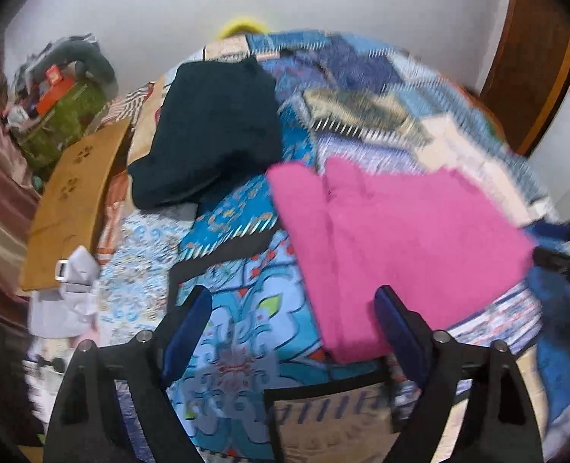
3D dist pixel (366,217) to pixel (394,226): 2.4 cm.
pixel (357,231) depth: 16.5 cm.
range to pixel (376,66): 47.6 cm.
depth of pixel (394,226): 16.7 cm.
